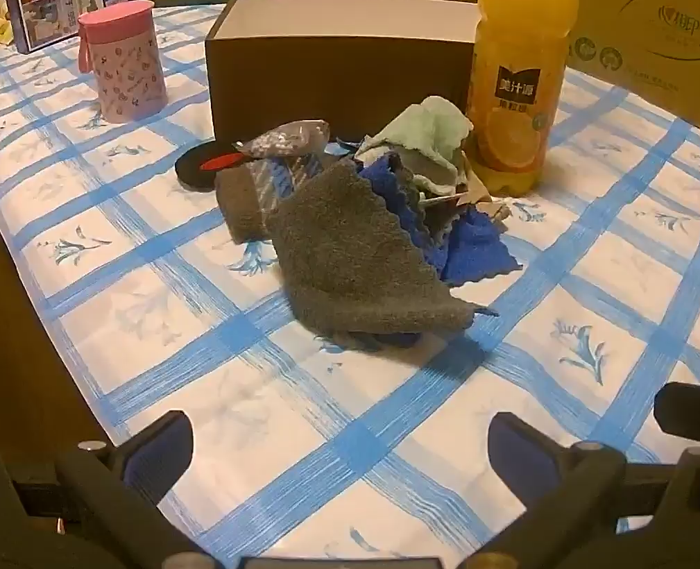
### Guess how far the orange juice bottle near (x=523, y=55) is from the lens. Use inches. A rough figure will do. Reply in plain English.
In camera coordinates, the orange juice bottle near (x=523, y=55) has a depth of 15 inches.

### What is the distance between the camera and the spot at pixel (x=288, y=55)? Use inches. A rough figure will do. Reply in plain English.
From the lens, the spot at pixel (x=288, y=55) is about 18 inches away.

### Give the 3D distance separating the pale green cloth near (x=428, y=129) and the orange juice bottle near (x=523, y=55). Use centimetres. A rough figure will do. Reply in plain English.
The 3D distance between the pale green cloth near (x=428, y=129) and the orange juice bottle near (x=523, y=55) comes to 11 centimetres.

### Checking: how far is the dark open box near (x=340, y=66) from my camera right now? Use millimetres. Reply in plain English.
The dark open box near (x=340, y=66) has a depth from the camera of 466 millimetres.

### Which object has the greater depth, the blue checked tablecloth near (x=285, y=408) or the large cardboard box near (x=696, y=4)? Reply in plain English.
Between the blue checked tablecloth near (x=285, y=408) and the large cardboard box near (x=696, y=4), the one lying at greater depth is the large cardboard box.

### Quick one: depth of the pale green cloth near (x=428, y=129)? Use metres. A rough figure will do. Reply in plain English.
The distance from the camera to the pale green cloth near (x=428, y=129) is 0.40 metres.

